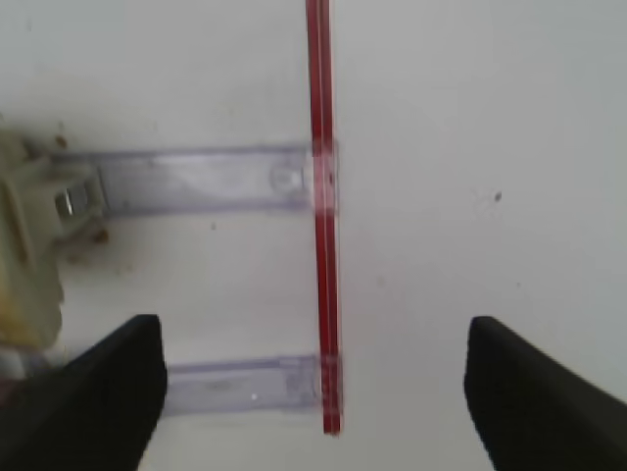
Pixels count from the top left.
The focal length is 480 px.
Work out how far the point at <14, 251> is from the camera's viewpoint. (in inches) -> 6
How far would I have to move to get from the point at <371, 22> to the point at <305, 173> in a straight line, in inches? -> 3
Roughly how far is the point at <405, 184> from the point at <305, 301> in the actual scene, in inches? -> 3
